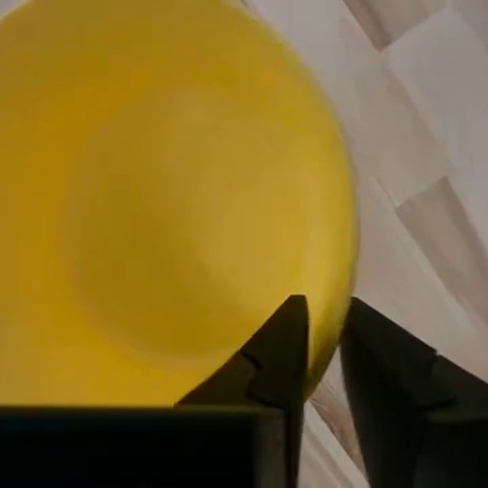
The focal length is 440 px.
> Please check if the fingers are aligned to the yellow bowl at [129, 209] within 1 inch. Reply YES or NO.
NO
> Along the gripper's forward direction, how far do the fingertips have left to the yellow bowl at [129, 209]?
about 3.9 centimeters
